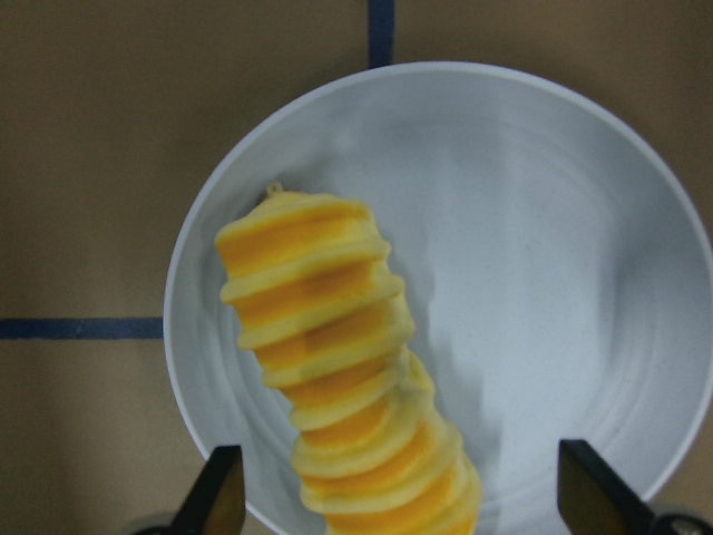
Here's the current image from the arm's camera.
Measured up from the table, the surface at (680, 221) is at twenty-one millimetres.
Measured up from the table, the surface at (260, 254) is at forty-one millimetres.
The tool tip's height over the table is sixty-one millimetres.
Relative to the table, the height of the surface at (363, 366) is forty-four millimetres.
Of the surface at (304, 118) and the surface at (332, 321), the surface at (332, 321) is higher.
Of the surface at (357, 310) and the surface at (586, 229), the surface at (586, 229) is lower.
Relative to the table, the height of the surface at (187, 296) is twenty-two millimetres.
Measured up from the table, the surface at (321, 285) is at forty-three millimetres.
